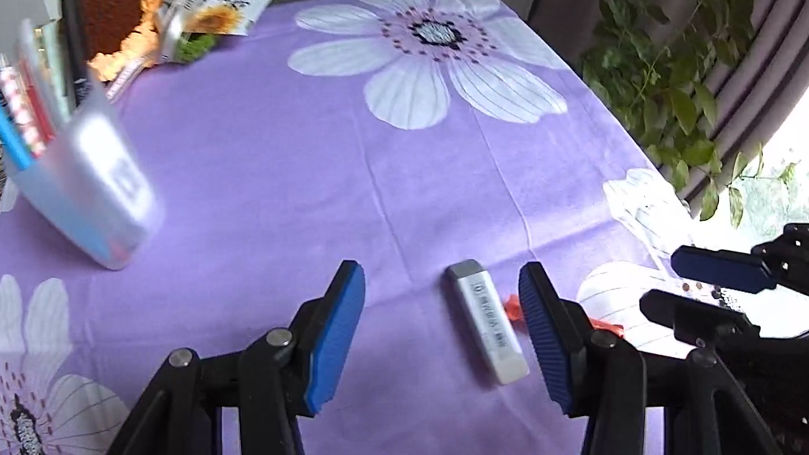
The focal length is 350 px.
1. Give a pixel on the purple flowered tablecloth, and its distance along the optical axis in centimetres.
[386, 161], 21 centimetres
